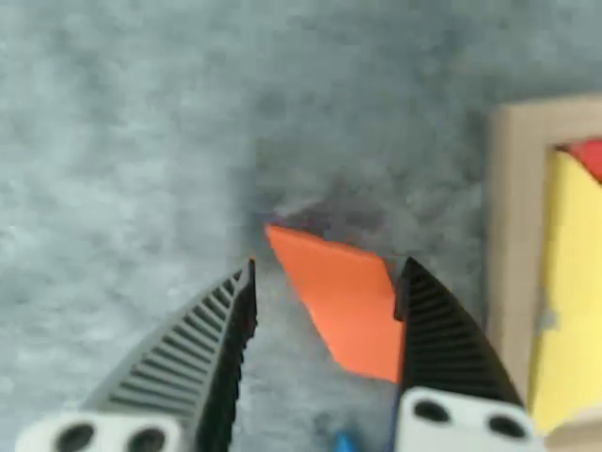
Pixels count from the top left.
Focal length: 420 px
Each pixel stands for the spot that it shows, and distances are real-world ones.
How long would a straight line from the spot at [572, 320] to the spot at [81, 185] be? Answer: Approximately 143 millimetres.
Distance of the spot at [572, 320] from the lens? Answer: Close to 123 millimetres.
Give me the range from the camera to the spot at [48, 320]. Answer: About 129 millimetres from the camera.
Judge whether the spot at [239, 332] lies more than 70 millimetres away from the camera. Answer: yes
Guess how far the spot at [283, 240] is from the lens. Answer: It's about 116 millimetres away.
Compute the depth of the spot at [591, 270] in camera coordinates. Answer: About 118 millimetres.
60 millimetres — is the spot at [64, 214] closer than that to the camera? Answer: no
